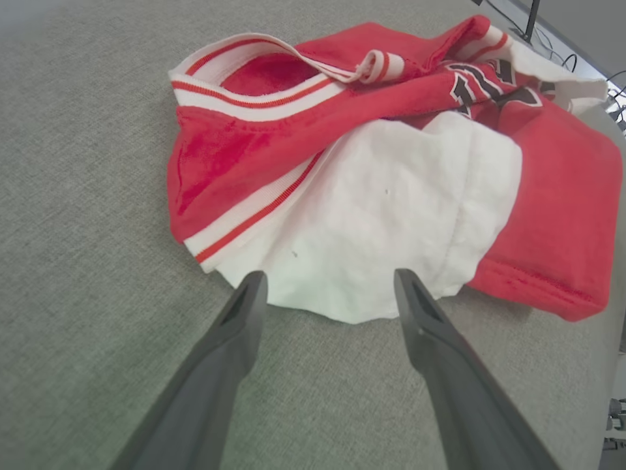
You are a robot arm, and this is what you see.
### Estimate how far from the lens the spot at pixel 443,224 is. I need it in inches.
I'd say 5 in.

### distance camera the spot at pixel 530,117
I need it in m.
0.15 m.

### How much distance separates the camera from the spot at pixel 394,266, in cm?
I'd say 13 cm.

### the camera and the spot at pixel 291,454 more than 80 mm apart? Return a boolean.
true

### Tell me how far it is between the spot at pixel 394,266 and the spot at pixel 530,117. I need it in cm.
About 10 cm.

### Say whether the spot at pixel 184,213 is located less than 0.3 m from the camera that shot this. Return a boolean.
true

